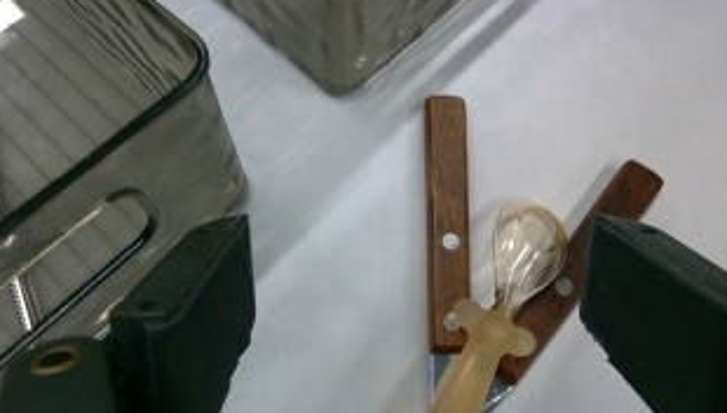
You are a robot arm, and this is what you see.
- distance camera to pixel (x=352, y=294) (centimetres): 17.7
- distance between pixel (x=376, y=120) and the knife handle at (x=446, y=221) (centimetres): 5.3
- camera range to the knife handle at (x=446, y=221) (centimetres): 17.8
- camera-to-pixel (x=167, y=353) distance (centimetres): 6.4
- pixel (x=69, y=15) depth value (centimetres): 20.4
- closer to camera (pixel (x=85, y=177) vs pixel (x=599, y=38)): pixel (x=85, y=177)
